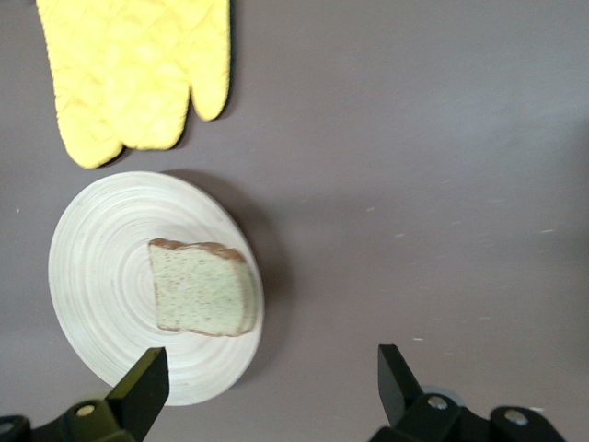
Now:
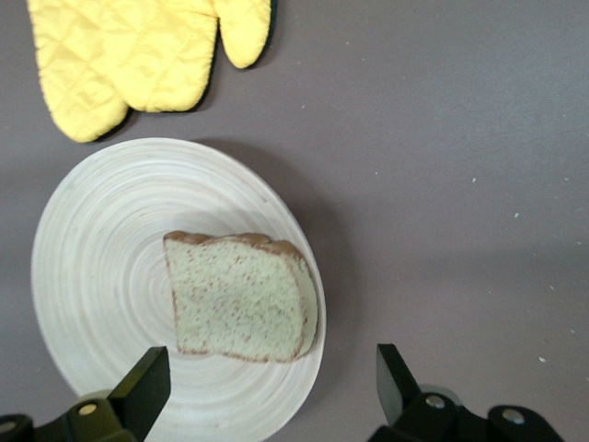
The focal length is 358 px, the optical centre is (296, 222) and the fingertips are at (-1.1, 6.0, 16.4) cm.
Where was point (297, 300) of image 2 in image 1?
[240, 291]
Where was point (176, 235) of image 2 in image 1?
[157, 241]
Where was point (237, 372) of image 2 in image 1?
[201, 344]
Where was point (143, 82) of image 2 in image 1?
[135, 128]
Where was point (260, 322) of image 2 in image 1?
[216, 307]
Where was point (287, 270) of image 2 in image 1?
[234, 270]
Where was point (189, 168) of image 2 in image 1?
[167, 194]
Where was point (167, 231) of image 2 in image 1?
[151, 238]
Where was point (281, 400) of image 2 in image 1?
[231, 364]
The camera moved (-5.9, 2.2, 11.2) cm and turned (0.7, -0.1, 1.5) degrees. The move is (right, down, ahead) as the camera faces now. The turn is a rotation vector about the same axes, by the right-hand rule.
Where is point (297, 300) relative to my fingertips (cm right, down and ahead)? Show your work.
Match in image 1: (240, 291)
Lens distortion: small
Without the rotation = (240, 291) rotated by (-0.7, 0.1, -1.5) degrees = (242, 297)
Shift in x = 242 - 297 = -55 px
Pixels from centre = 242 - 296 = -54 px
Depth = (focal length * move right - pixels from centre * move ahead) / shift = (358 * (-5.9) - (-54) * 11.2) / (-55) = (-2112.2 - (-604.8)) / (-55) = -1507.4 / (-55) = 27.4 cm
Right of the camera = (x - centre x) * depth / focal length = (297 - 296) * 27.4 / 358 = 0.1 cm
Down from the camera = (y - centre y) * depth / focal length = (300 - 222) * 27.4 / 358 = 6.0 cm
Offset = (right, down, depth) - fingertips = (0.1, 6.0, 27.4) - (-1.1, 6.0, 16.4) = (1.2, 0.0, 11.0) cm
Between the fingers? no
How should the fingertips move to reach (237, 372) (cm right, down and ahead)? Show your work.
Match in image 1: (201, 344)
Lens distortion: small
Without the rotation = (201, 344) rotated by (-0.7, 0.1, -1.5) degrees = (205, 351)
Shift in x = 205 - 237 = -32 px
Pixels from centre = 205 - 296 = -91 px
Depth = (focal length * move right - pixels from centre * move ahead) / shift = (358 * (-5.9) - (-91) * 11.2) / (-32) = (-2112.2 - (-1019.2)) / (-32) = -1093 / (-32) = 34.2 cm
Right of the camera = (x - centre x) * depth / focal length = (237 - 296) * 34.2 / 358 = -5.6 cm
Down from the camera = (y - centre y) * depth / focal length = (372 - 222) * 34.2 / 358 = 14.3 cm
Offset = (right, down, depth) - fingertips = (-5.6, 14.3, 34.2) - (-1.1, 6.0, 16.4) = (-4.5, 8.3, 17.8) cm
Between the fingers? no
